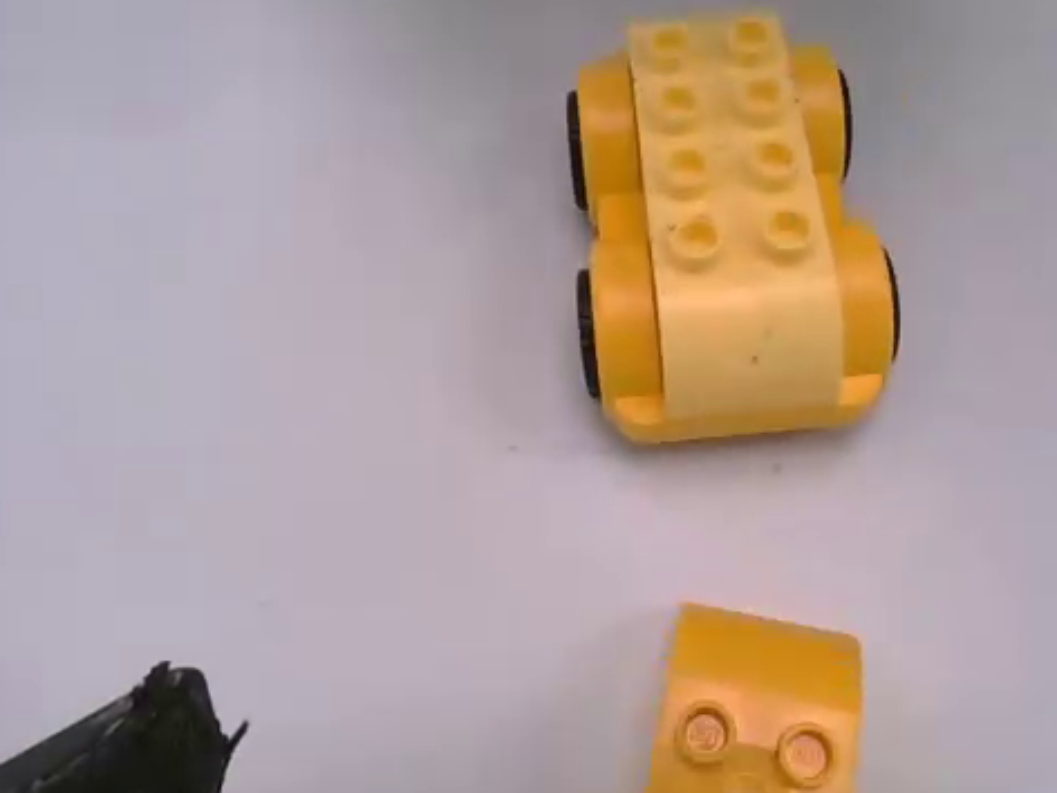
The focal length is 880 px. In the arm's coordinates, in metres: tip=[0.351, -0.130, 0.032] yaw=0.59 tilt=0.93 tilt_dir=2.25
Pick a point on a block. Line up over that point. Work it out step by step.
Block: at (746, 787)
Where the gripper would land: (675, 756)
Gap right in the image ~ 0.012 m
Gap up in the image ~ -0.004 m
Image right, in the arm's axes = (cos(yaw), sin(yaw)) = (cos(0.59), sin(0.59)) = (0.831, 0.556)
Image up, in the arm's axes = (-sin(yaw), cos(yaw)) = (-0.556, 0.831)
Move = gap right * image right + gap up * image up = 0.012 * (0.831, 0.556) + (-0.004) * (-0.556, 0.831) = (0.012, 0.003) m
Target = tip + move = (0.351, -0.130) + (0.012, 0.003) = (0.363, -0.127) m
Distance to move = sqrt(0.012**2 + 0.003**2) = 0.012 m
Lined up before the move (within 0.02 m)? 0.012 < 0.02, so yes
